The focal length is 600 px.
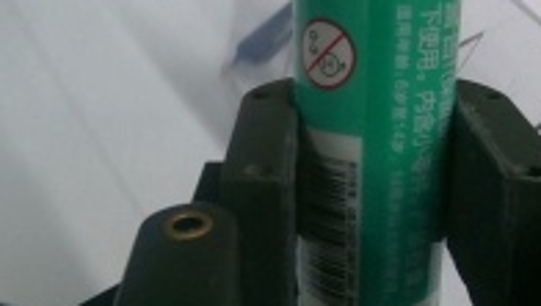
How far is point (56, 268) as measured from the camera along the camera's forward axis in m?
0.234

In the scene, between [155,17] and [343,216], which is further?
[155,17]

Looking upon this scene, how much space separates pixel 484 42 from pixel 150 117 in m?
0.148

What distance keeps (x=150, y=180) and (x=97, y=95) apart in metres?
0.050

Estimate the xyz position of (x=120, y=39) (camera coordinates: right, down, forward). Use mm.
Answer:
(-73, -56, 296)

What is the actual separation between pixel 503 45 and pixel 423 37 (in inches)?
6.43

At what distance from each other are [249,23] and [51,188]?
4.11 inches

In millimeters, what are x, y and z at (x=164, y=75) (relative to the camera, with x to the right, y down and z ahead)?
(-50, -37, 290)

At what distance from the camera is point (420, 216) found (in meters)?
0.086

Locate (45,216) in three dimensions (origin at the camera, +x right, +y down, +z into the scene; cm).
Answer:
(-8.7, 2.4, 24.4)

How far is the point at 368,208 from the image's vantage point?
0.282 ft

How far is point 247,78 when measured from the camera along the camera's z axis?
10.93 inches

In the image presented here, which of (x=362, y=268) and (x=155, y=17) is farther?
(x=155, y=17)

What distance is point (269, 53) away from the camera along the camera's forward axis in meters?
0.251

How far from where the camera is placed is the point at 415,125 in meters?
0.078

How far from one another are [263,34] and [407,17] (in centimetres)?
17.9

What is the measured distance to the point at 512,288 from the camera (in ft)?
0.222

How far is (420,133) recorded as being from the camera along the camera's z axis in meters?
0.079

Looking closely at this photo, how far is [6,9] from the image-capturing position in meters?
0.294
